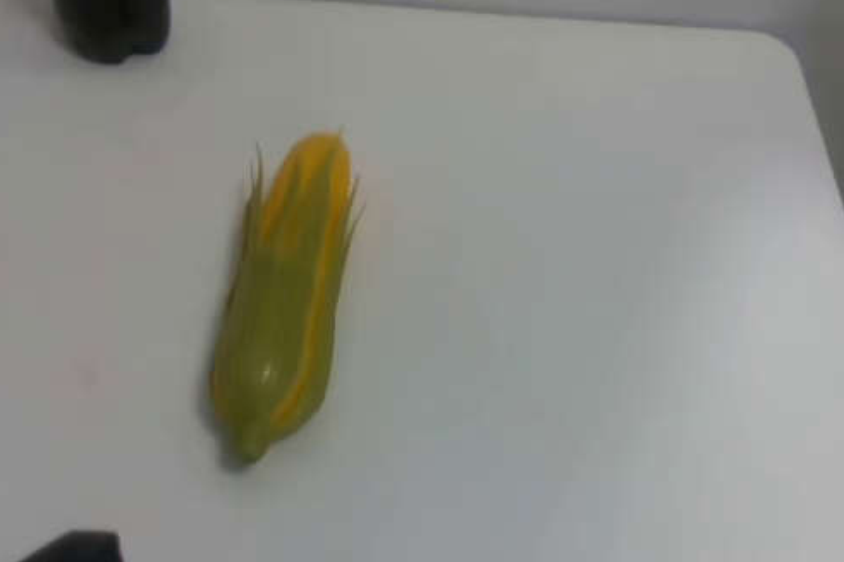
> 9 cm wide hole, the corn cob pass or not
Answer yes or no.
Yes.
> Depth to the corn cob, please. Give it in cm.
Roughly 46.0 cm.
